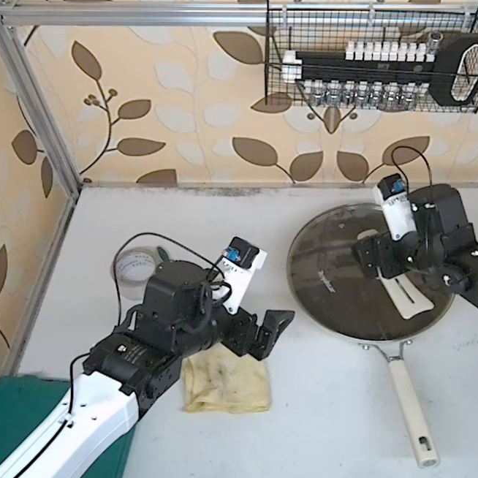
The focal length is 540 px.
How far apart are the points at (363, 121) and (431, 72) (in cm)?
28.4
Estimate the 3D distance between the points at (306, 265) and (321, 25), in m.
0.474
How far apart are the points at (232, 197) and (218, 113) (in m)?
0.194
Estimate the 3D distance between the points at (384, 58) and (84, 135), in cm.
68.1
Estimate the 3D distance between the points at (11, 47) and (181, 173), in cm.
41.7
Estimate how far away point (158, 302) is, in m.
0.582
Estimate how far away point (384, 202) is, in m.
0.801
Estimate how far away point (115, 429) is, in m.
0.524
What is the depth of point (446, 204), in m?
0.676
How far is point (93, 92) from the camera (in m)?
1.082
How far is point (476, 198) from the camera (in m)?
1.236
